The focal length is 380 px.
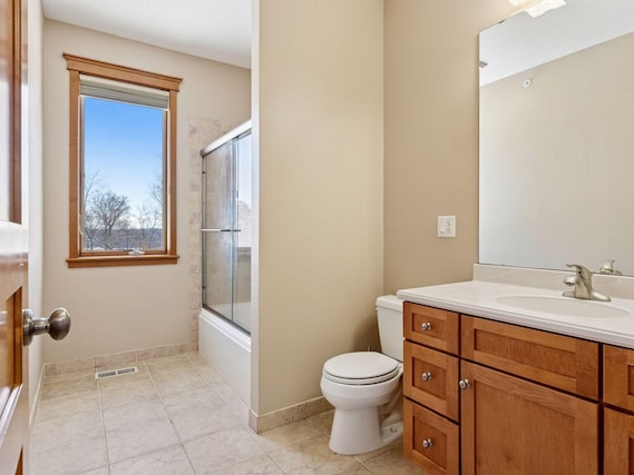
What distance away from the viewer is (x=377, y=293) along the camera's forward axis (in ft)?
8.29

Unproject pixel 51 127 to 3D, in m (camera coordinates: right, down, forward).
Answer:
(-1.97, -0.82, 2.88)

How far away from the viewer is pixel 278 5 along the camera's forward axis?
82.9 inches

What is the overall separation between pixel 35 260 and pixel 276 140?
1.63 metres

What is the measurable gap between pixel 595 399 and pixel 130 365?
315 centimetres

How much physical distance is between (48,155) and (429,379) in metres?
3.04

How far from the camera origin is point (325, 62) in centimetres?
228

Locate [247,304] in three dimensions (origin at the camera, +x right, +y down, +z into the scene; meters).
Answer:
(-0.47, 0.46, 2.61)

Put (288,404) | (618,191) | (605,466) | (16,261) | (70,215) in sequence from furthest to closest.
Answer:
(70,215), (288,404), (618,191), (605,466), (16,261)

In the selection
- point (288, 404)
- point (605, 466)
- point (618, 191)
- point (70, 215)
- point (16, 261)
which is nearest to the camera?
point (16, 261)

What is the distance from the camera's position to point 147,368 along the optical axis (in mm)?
3034

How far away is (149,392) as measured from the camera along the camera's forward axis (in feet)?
8.57

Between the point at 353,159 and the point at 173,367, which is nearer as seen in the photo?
the point at 353,159

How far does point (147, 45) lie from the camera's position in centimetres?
323

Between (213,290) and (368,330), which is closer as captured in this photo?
(368,330)

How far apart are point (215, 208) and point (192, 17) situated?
145cm

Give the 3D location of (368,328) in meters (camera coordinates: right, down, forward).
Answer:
(0.34, 0.60, 2.49)

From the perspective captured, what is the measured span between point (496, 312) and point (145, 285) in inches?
113

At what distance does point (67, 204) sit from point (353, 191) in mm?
2205

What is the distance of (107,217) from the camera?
3.19 metres

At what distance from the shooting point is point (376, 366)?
75.3 inches

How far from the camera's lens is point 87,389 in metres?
2.65

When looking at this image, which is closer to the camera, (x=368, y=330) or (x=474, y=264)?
(x=474, y=264)
